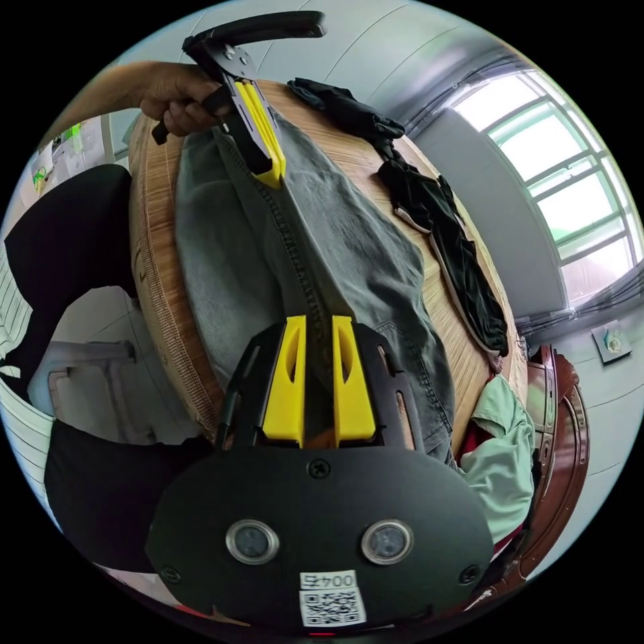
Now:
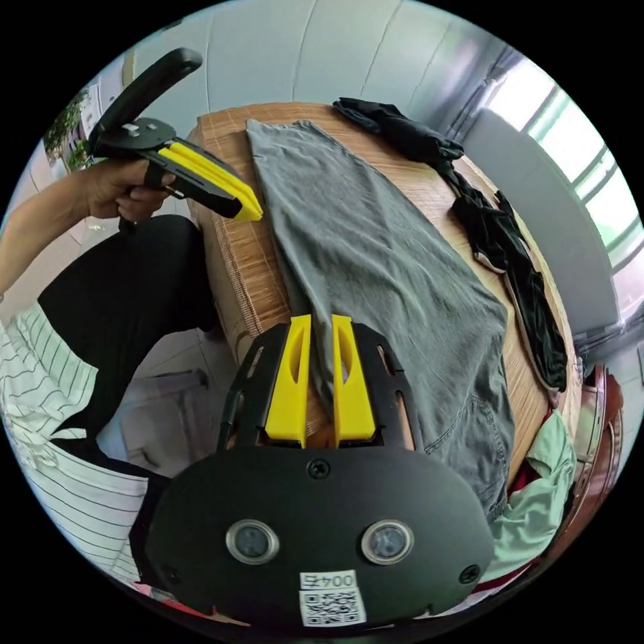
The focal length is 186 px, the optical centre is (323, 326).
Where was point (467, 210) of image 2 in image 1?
[393, 174]
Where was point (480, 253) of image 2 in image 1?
[401, 209]
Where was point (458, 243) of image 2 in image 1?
[377, 198]
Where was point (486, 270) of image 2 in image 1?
[407, 226]
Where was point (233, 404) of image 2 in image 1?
on the gripper
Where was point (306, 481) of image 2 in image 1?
on the gripper
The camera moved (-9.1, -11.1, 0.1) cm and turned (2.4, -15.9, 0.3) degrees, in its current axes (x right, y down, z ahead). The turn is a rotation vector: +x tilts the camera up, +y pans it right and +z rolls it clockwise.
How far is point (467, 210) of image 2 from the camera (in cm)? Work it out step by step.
Match in image 1: (393, 174)
Lens distortion: too large to triangulate
Depth by eye ≈ 36.5 cm
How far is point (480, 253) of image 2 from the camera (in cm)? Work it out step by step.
Match in image 1: (401, 209)
Lens distortion: too large to triangulate
Depth by eye ≈ 36.5 cm
